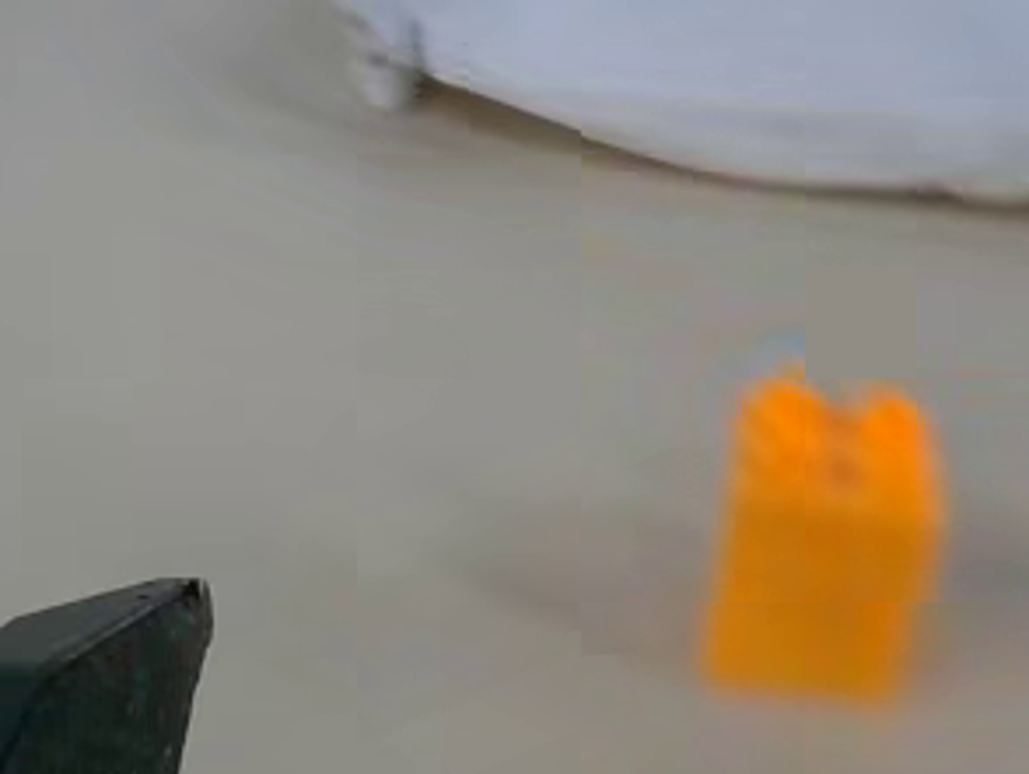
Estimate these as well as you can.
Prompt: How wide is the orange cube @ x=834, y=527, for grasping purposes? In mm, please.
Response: Best guess: 32 mm.

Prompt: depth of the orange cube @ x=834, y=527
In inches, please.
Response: 8.1 in from the camera.

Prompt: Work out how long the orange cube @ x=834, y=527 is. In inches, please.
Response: Roughly 1.9 in.

